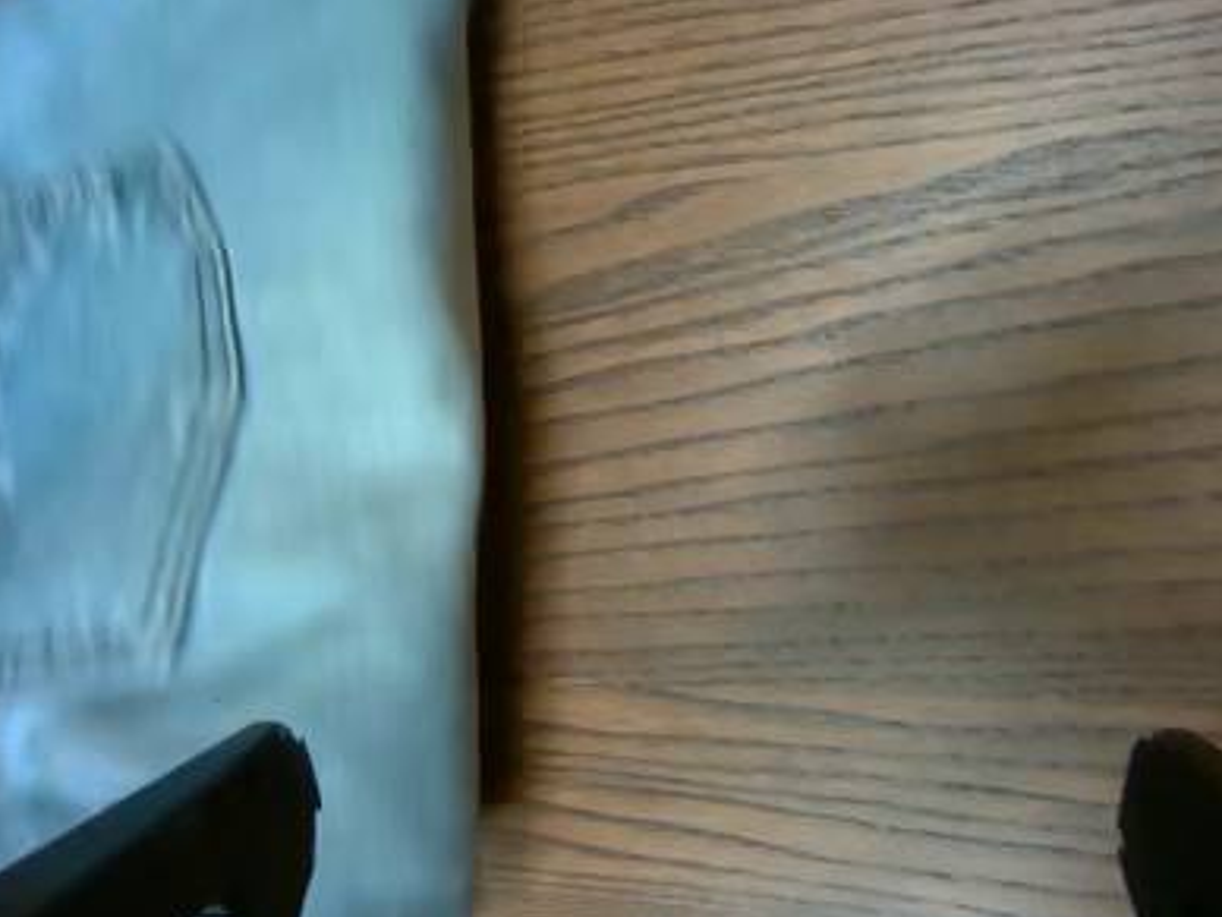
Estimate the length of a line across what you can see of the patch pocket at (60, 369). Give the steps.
True size ≈ 13.3 cm
Edge pixels: (34, 184), (104, 677)
Size in the image = √((104 − 34)² + (677 − 184)²) = 498 px
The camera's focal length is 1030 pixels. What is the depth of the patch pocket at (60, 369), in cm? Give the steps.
Depth = focal length × true size / size in the image = 1030 × 13.3 / 498 = 27.5 cm
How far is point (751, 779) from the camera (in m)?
0.247
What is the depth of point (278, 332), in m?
0.248
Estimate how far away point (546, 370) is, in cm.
25.0
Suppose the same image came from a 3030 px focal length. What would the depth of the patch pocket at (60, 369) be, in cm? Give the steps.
Depth = focal length × true size / size in the image = 3030 × 13.3 / 498 = 80.9 cm
